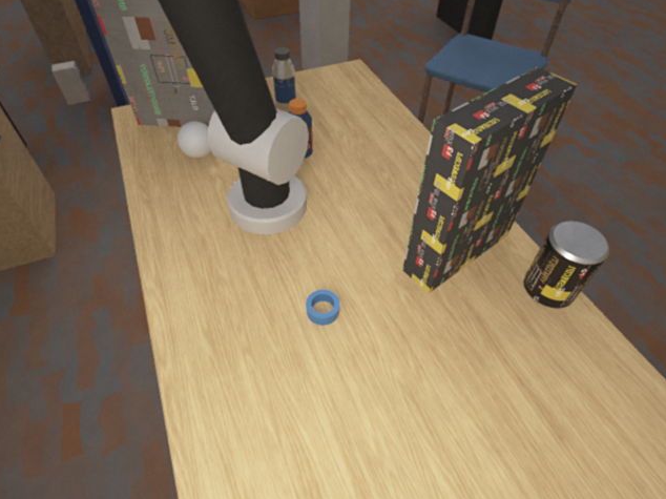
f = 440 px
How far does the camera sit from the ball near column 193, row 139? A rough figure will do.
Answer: It's about 80 cm away.
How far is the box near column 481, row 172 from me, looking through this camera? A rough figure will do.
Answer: It's about 50 cm away.
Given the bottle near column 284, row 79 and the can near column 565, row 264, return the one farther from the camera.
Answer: It would be the bottle.
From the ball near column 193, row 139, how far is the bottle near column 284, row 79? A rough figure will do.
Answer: About 24 cm, straight-line.
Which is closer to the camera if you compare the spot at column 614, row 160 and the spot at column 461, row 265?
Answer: The spot at column 461, row 265 is nearer the lens.
